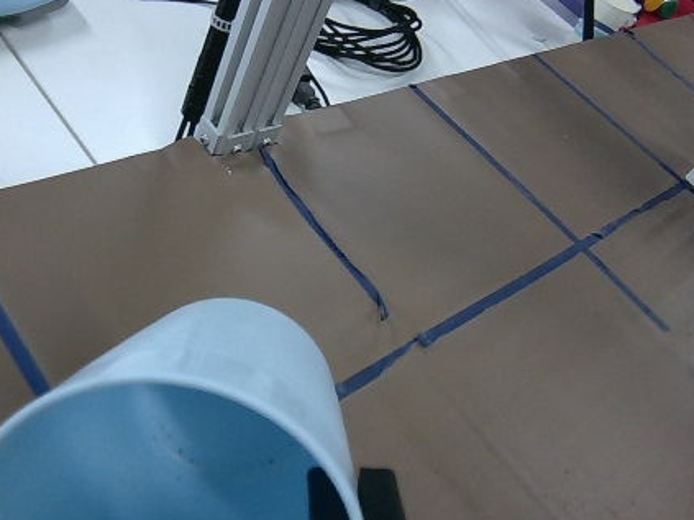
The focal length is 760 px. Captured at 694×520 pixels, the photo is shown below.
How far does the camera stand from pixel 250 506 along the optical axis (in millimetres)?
198

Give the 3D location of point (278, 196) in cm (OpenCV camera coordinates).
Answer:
(-5.5, -5.1, 60.4)

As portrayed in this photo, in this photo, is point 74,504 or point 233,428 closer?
point 74,504

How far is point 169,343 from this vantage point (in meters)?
0.150

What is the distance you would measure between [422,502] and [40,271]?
279 mm

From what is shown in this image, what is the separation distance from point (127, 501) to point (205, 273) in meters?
0.351

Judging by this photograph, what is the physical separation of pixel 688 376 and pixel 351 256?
307 millimetres

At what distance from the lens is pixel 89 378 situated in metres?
0.130

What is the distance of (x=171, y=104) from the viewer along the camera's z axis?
74.8 cm

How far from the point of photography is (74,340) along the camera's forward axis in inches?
17.74

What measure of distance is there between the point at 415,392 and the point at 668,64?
0.793 meters

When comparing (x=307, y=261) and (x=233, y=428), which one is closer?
(x=233, y=428)

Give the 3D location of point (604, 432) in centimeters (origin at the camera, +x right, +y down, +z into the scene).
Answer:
(19.0, 12.7, 57.9)

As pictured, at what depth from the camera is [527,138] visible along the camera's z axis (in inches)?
32.15

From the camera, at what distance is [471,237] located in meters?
0.670

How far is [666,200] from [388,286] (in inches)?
16.27

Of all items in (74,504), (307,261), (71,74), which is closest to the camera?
(74,504)

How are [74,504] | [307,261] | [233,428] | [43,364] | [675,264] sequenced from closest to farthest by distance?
[74,504]
[233,428]
[43,364]
[307,261]
[675,264]

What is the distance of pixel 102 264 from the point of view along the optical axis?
0.494 metres

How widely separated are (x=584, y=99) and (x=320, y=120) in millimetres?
393

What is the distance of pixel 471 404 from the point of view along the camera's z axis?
0.544 m

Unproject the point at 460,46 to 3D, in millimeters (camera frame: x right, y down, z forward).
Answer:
(157, -298, 1066)

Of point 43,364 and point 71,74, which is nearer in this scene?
point 43,364
